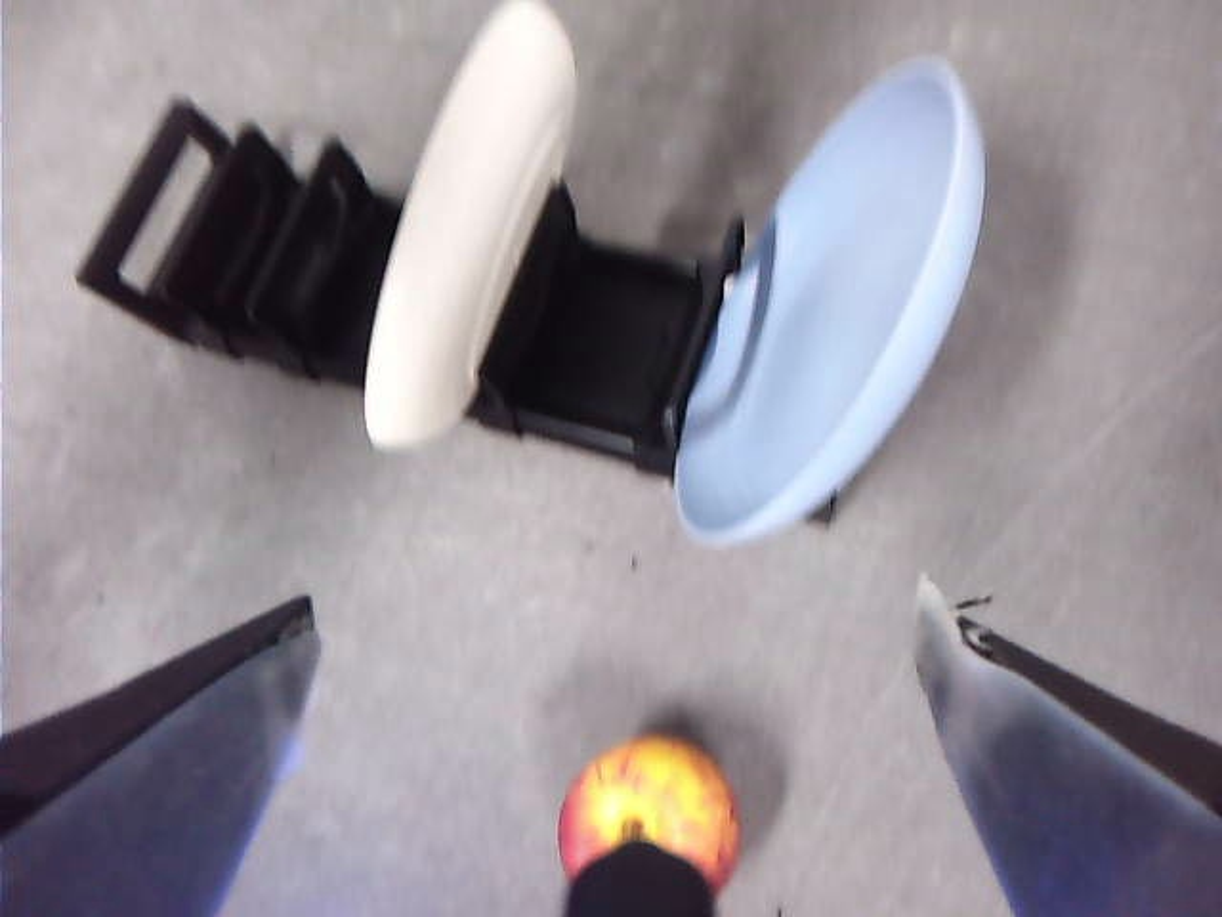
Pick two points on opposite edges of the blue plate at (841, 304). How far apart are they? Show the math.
True size ≈ 17.7 cm
Opposite edges: (703, 540), (964, 92)
Apparent size = √((964 − 703)² + (540 − 92)²) = 518 px
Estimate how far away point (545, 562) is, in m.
0.43
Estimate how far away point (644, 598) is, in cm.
41.8
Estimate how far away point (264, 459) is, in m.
0.48
